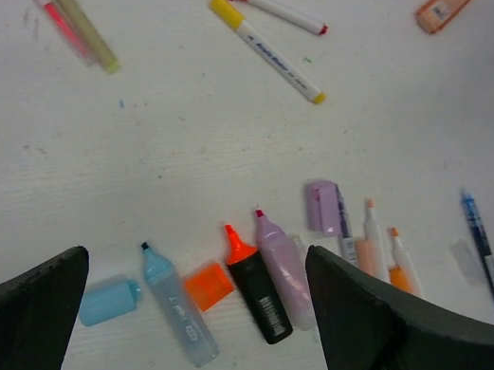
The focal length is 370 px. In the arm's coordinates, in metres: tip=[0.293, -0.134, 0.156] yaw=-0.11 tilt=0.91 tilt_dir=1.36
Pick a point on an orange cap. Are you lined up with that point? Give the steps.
Orange cap: at (209, 284)
Spot straight below the gripper: (183, 231)
Gap right in the image ≈ 0.019 m
Gap up in the image ≈ -0.039 m
Image right, in the arm's axes = (cos(yaw), sin(yaw)) = (cos(-0.11), sin(-0.11)) = (0.994, -0.110)
Image up, in the arm's axes = (-sin(yaw), cos(yaw)) = (0.110, 0.994)
Move = gap right × image right + gap up × image up = 0.019 × (0.994, -0.110) + (-0.039) × (0.110, 0.994) = (0.015, -0.041) m
New position = tip + move = (0.293, -0.134) + (0.015, -0.041) = (0.308, -0.175) m
Distance to move = √(0.015² + (-0.041)²) = 0.044 m
Lined up (within 0.02 m)? 0.044 ≥ 0.02, so no
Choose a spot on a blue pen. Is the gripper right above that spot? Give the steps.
Blue pen: at (476, 227)
Spot straight below the gripper: (183, 231)
Gap right in the image ≈ 0.263 m
Gap up in the image ≈ 0.003 m
Image right, in the arm's axes = (cos(yaw), sin(yaw)) = (cos(-0.11), sin(-0.11)) = (0.994, -0.110)
Image up, in the arm's axes = (-sin(yaw), cos(yaw)) = (0.110, 0.994)
Move = gap right × image right + gap up × image up = 0.263 × (0.994, -0.110) + 0.003 × (0.110, 0.994) = (0.262, -0.026) m
New position = tip + move = (0.293, -0.134) + (0.262, -0.026) = (0.555, -0.160) m
Distance to move = √(0.262² + (-0.026)²) = 0.263 m
Lined up (within 0.02 m)? 0.263 ≥ 0.02, so no
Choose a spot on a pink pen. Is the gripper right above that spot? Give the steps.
Pink pen: at (280, 252)
Spot straight below the gripper: (183, 231)
Gap right in the image ≈ 0.074 m
Gap up in the image ≈ -0.016 m
Image right, in the arm's axes = (cos(yaw), sin(yaw)) = (cos(-0.11), sin(-0.11)) = (0.994, -0.110)
Image up, in the arm's axes = (-sin(yaw), cos(yaw)) = (0.110, 0.994)
Move = gap right × image right + gap up × image up = 0.074 × (0.994, -0.110) + (-0.016) × (0.110, 0.994) = (0.072, -0.024) m
New position = tip + move = (0.293, -0.134) + (0.072, -0.024) = (0.365, -0.158) m
Distance to move = √(0.072² + (-0.024)²) = 0.076 m
Lined up (within 0.02 m)? 0.076 ≥ 0.02, so no
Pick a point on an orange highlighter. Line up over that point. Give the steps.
Orange highlighter: at (445, 6)
Spot straight below the gripper: (183, 231)
Gap right in the image ≈ 0.228 m
Gap up in the image ≈ 0.198 m
Image right, in the arm's axes = (cos(yaw), sin(yaw)) = (cos(-0.11), sin(-0.11)) = (0.994, -0.110)
Image up, in the arm's axes = (-sin(yaw), cos(yaw)) = (0.110, 0.994)
Move = gap right × image right + gap up × image up = 0.228 × (0.994, -0.110) + 0.198 × (0.110, 0.994) = (0.248, 0.172) m
New position = tip + move = (0.293, -0.134) + (0.248, 0.172) = (0.541, 0.038) m
Distance to move = √(0.248² + 0.172²) = 0.302 m
Lined up before moving (within 0.02 m)? 0.302 ≥ 0.02, so no
